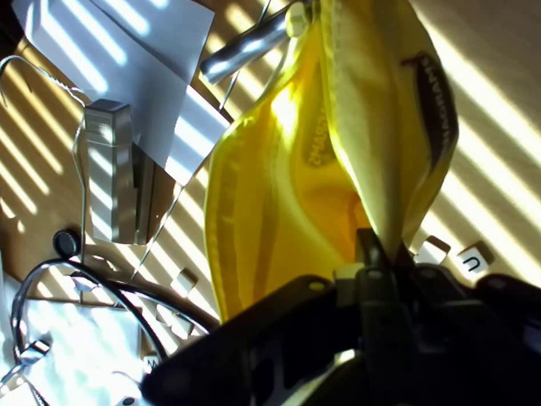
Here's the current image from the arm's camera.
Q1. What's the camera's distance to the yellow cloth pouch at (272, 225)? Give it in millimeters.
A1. 180 millimeters.

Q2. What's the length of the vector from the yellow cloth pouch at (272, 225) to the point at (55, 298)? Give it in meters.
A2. Approximately 0.396 meters.

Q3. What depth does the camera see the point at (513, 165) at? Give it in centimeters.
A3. I'd say 28.6 centimeters.

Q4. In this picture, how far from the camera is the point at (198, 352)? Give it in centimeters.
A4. The camera is 9.5 centimeters from the point at (198, 352).

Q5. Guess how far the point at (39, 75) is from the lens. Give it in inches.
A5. It's roughly 17.8 inches from the lens.

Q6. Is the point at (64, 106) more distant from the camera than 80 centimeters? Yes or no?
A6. no

